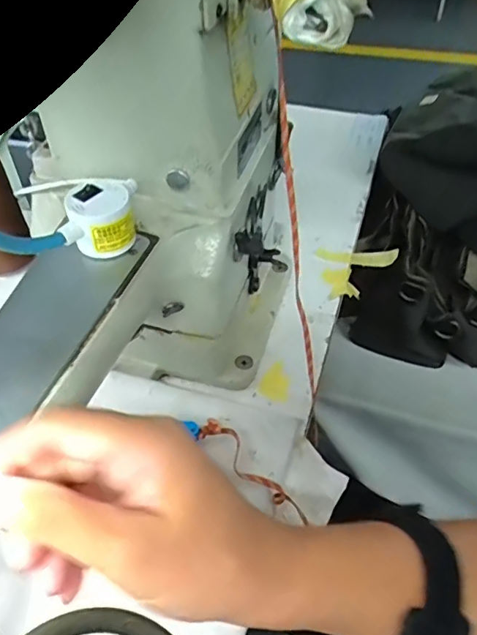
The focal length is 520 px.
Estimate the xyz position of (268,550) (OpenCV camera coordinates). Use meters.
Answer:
(0.013, 0.098, 0.215)

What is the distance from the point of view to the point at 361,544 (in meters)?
0.243

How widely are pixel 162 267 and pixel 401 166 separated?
1.121ft

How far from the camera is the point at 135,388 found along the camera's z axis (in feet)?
1.338

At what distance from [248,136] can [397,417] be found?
43.5 cm

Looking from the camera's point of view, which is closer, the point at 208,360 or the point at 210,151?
the point at 210,151

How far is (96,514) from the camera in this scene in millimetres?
199

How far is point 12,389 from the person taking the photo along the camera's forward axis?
0.251 m

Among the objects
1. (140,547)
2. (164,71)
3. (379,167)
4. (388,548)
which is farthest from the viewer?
(379,167)

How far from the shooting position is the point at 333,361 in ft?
2.340

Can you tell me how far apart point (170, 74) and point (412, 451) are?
1.908ft

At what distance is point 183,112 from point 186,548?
0.227 meters

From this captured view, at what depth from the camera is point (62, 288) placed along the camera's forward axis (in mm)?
299

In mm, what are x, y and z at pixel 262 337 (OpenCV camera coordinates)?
(21, 18, 464)

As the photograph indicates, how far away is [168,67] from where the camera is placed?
0.942 feet

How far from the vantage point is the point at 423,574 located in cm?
24.0

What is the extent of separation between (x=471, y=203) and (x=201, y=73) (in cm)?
37.3

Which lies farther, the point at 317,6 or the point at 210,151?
the point at 210,151

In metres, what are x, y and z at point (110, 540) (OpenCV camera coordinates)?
(-0.049, 0.085, 0.193)

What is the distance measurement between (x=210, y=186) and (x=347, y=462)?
0.527 meters

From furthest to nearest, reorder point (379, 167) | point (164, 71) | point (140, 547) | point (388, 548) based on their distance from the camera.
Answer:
point (379, 167) → point (164, 71) → point (388, 548) → point (140, 547)

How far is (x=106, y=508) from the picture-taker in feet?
0.664
